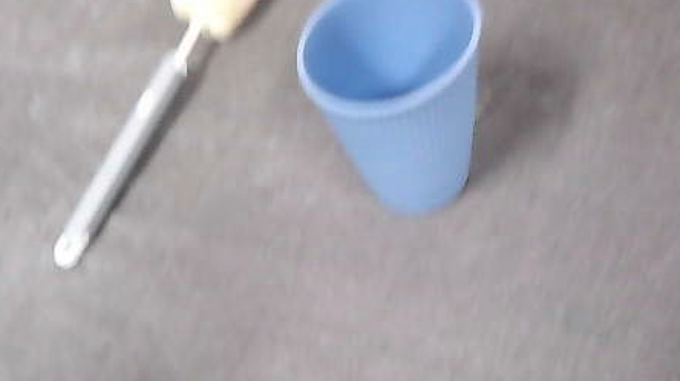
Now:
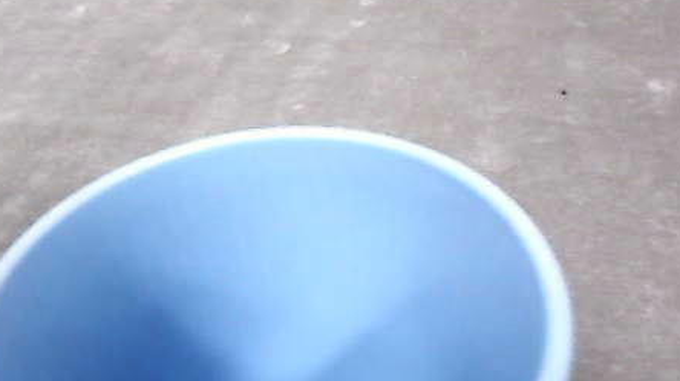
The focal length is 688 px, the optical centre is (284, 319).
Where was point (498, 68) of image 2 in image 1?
out of view
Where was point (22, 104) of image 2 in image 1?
out of view
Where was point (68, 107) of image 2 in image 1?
out of view
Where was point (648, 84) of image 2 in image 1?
out of view
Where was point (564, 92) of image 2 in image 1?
out of view
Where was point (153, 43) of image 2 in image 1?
out of view
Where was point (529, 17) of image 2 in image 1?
out of view
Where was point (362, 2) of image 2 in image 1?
out of view
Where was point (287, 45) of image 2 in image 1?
out of view
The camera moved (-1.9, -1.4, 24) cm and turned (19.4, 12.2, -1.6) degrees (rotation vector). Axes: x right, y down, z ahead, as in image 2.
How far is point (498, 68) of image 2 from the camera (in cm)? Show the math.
Match in image 1: out of view, so can't triangulate
Depth by eye ~ 32.6 cm
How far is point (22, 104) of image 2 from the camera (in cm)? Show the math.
Match in image 1: out of view, so can't triangulate
Depth by eye ~ 35.5 cm
